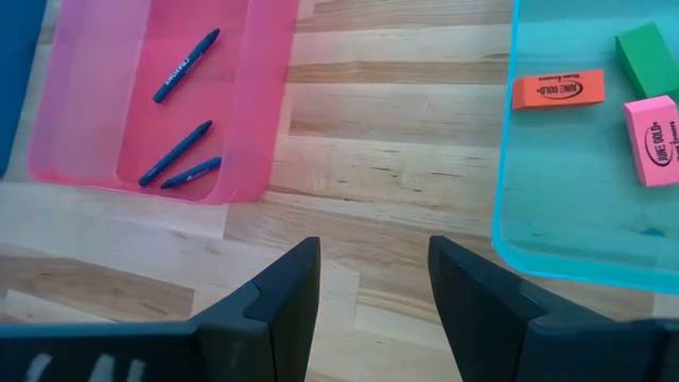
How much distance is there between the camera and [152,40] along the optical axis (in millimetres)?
338

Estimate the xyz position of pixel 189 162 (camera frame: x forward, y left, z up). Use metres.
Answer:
(0.304, 0.139, 0.026)

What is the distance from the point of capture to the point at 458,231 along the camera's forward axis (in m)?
0.229

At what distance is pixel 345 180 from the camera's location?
258mm

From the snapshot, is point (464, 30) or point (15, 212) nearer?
point (464, 30)

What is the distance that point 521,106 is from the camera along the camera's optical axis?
0.220m

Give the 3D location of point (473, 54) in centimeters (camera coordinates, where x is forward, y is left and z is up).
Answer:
(24.2, -9.0, 9.7)

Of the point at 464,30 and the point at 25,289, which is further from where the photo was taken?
the point at 25,289

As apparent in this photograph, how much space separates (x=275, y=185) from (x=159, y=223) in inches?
4.68

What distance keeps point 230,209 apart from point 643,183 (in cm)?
28.1

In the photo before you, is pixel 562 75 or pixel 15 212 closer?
pixel 562 75

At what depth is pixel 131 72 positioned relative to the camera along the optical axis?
336 mm

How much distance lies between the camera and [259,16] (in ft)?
0.763

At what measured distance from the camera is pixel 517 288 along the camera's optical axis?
0.071 metres

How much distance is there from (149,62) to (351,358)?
328mm

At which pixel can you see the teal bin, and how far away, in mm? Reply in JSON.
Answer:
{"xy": [574, 202], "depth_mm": 211}

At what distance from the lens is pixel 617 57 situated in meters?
0.213

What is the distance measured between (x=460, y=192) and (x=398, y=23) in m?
0.138
